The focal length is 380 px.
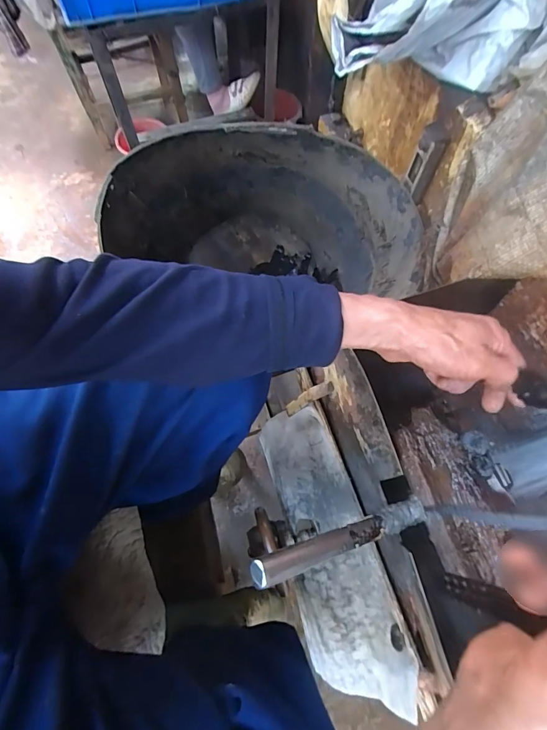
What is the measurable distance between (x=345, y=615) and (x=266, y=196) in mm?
642

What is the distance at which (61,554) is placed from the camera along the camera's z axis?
330mm

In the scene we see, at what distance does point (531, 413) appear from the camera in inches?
18.00

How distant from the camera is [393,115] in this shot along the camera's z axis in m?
0.592

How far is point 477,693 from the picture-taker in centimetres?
19.2

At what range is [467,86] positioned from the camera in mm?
422

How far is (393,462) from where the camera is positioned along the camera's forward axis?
1.135ft

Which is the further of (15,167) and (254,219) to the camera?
(15,167)

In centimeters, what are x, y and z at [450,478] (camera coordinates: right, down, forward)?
(16.6, 10.7, 35.8)

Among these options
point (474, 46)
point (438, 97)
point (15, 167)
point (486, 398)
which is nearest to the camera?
point (486, 398)

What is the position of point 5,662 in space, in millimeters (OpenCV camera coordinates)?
(-195, 217, 278)

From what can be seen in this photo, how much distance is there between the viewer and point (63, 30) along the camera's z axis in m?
1.486

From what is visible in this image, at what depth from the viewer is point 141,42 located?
1.826m

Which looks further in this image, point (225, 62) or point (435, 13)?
point (225, 62)

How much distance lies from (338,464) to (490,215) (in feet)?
1.023

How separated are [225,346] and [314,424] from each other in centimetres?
26.5

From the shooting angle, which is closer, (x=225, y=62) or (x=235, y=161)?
(x=235, y=161)

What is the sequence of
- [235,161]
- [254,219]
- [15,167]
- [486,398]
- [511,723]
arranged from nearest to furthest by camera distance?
[511,723]
[486,398]
[235,161]
[254,219]
[15,167]

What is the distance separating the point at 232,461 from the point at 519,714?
59.2 cm

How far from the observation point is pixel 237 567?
1.105 meters

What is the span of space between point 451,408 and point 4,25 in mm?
2107

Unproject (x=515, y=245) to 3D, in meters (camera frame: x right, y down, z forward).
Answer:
(0.230, -0.114, 0.363)

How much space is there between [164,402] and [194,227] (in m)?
0.475
